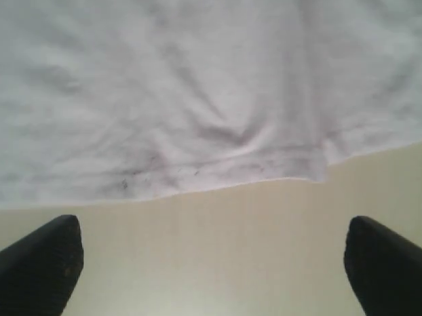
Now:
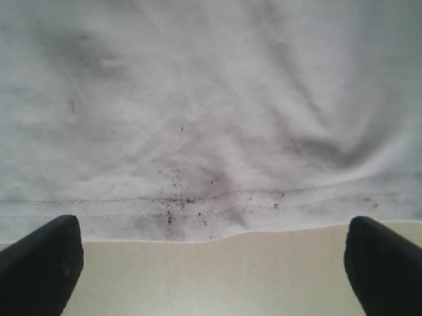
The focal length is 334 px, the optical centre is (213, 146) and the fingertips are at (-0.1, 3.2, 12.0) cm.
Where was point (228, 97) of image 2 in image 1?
[156, 103]
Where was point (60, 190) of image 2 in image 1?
[44, 170]
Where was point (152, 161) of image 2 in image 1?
[108, 147]
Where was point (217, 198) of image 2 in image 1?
[156, 170]
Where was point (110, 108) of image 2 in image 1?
[74, 113]
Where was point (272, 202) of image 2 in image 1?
[194, 171]
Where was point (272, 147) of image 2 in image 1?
[189, 134]
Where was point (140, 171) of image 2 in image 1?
[100, 155]
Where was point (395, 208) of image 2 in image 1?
[274, 170]
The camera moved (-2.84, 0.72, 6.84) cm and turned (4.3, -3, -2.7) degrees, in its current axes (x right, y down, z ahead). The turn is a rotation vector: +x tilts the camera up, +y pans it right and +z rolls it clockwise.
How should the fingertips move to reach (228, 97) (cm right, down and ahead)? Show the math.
Match in image 1: (156, 103)
Lens distortion: small
Corrected for the turn = (156, 103) rotated by (-4.3, 3, 2.7) degrees = (176, 126)
Disparity in x = 176 - 228 = -52 px
Pixels from centre = 176 - 213 = -37 px
Depth = (focal length · move right - pixels from centre · move ahead) / disparity = (334 · (-2.84) - (-37) · 6.84) / (-52) = (-948.56 - (-253.08)) / (-52) = -695.48 / (-52) = 13.4 cm
Right of the camera = (x - centre x) · depth / focal length = (228 - 213) · 13.4 / 334 = 0.6 cm
Down from the camera = (y - centre y) · depth / focal length = (97 - 146) · 13.4 / 334 = -2.0 cm
Offset = (right, down, depth) - fingertips = (0.6, -2.0, 13.4) - (-0.1, 3.2, 12.0) = (0.7, -5.2, 1.4) cm
Between the fingers? no
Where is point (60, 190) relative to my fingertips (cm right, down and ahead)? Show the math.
Match in image 1: (44, 170)
Lens distortion: small
Corrected for the turn = (44, 170) rotated by (-4.3, 3, 2.7) degrees = (63, 187)
Disparity in x = 63 - 60 = 3 px, too small to triangulate
Estimated depth ≈ 14.4 cm
Right of the camera = (x - centre x) · depth / focal length = (60 - 213) · 14.4 / 334 = -6.6 cm
Down from the camera = (y - centre y) · depth / focal length = (190 - 146) · 14.4 / 334 = 1.9 cm
Offset = (right, down, depth) - fingertips = (-6.6, 1.9, 14.4) - (-0.1, 3.2, 12.0) = (-6.5, -1.3, 2.4) cm
Between the fingers? no
